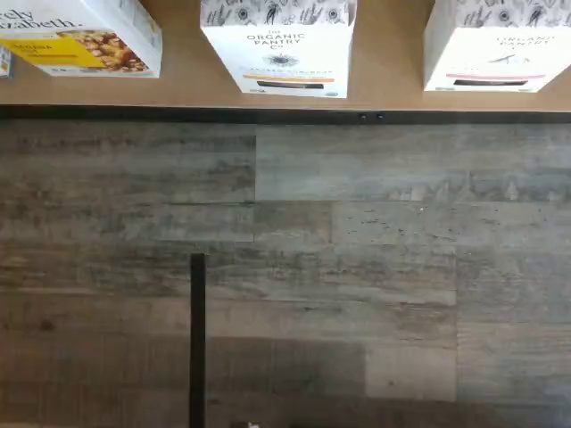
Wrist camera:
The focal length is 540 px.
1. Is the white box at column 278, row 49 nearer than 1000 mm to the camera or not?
Yes.
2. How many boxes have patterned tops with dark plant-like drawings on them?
There are two boxes with that kind of patterned top.
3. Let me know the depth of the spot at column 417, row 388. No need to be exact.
Approx. 644 mm.
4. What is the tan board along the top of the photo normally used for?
Holding and displaying goods
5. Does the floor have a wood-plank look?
Yes, the floor has a weathered wood-plank look.
